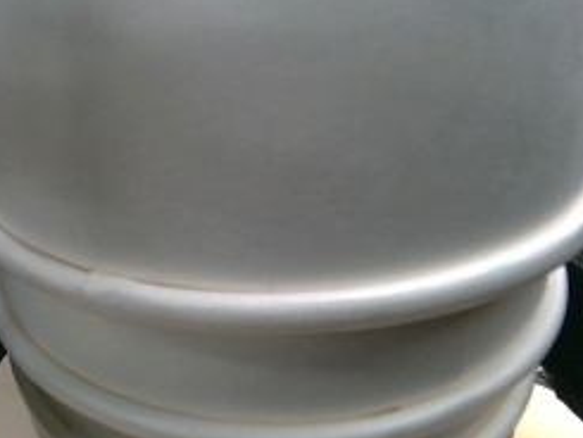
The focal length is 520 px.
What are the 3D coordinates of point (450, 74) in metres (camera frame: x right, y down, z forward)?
(0.013, -0.012, 0.046)

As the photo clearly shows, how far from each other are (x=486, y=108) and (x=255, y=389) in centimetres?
3.5

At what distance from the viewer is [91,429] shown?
6.1 cm

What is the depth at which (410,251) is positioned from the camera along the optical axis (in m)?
0.05

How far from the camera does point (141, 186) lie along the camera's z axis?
0.05 metres

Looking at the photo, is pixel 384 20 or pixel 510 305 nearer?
pixel 384 20

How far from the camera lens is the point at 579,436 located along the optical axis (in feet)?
1.19

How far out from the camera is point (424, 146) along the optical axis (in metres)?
0.05

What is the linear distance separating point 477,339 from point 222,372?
2.9 cm

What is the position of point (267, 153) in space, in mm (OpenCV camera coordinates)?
(-2, -6, 45)

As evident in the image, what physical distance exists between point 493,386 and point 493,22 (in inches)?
1.60

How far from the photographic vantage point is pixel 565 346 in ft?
0.28

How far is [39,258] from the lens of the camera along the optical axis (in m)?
0.05

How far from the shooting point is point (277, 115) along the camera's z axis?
4.4 centimetres

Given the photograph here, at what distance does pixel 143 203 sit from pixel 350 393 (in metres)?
0.03

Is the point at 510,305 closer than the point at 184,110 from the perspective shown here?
No

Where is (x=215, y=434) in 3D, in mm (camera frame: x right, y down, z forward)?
(-8, 22, 54)

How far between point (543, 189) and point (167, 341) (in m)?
0.04

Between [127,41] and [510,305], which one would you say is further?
[510,305]

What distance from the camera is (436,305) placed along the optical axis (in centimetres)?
5.3
